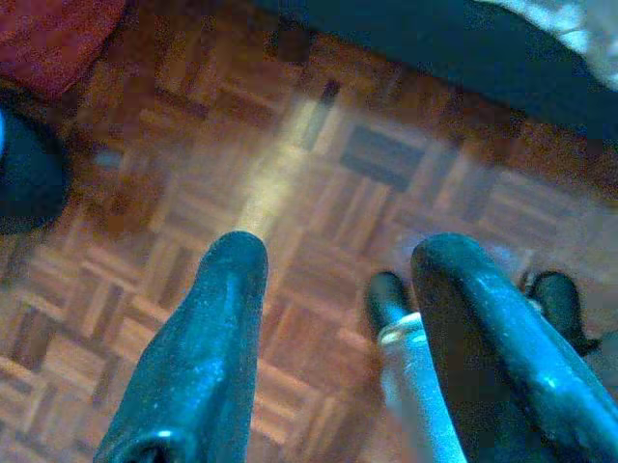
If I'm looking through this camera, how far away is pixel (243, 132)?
704 mm.
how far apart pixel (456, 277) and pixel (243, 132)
670 mm.
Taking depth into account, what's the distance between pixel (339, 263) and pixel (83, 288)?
499 mm.
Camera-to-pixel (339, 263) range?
683 mm.
